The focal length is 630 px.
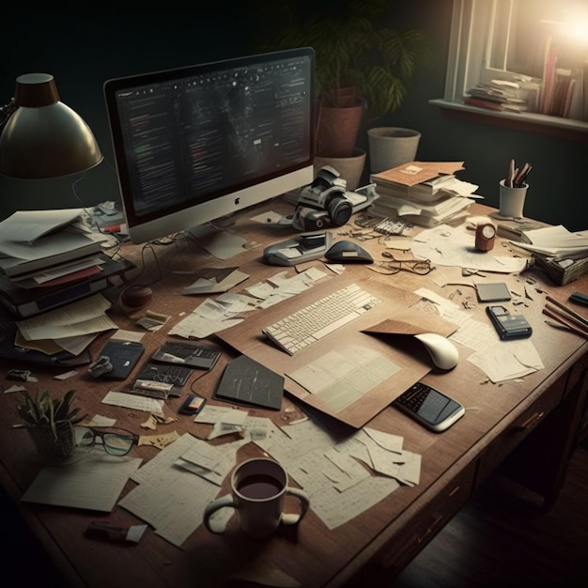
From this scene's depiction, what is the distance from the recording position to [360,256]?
183cm

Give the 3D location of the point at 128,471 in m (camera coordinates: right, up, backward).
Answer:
(-0.30, -0.32, -1.12)

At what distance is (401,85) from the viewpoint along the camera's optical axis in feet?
9.04

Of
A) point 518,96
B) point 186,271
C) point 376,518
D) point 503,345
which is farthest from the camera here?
point 518,96

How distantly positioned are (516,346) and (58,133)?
1.16 metres

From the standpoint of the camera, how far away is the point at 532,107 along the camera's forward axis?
8.48ft

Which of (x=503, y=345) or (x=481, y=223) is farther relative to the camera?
(x=481, y=223)

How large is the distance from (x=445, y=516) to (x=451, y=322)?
497 mm

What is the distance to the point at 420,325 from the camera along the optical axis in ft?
4.85

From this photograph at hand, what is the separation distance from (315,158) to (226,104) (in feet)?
2.84

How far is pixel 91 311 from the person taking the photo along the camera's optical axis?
5.20 feet

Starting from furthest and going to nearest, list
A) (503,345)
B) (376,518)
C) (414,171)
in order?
(414,171) → (503,345) → (376,518)

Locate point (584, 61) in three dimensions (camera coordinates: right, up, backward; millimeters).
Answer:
(1088, 870, -2354)

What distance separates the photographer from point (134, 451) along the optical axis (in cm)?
117

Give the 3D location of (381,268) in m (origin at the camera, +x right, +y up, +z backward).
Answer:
(0.25, 0.07, -1.82)

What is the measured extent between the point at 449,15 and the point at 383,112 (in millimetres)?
479

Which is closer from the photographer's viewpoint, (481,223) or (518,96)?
(481,223)

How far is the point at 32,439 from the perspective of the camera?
1148 mm

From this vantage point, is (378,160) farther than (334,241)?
Yes

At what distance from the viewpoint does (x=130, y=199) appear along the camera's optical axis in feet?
5.33

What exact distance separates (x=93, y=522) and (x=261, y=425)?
1.15 ft

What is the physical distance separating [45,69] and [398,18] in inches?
61.7

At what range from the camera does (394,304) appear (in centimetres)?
161
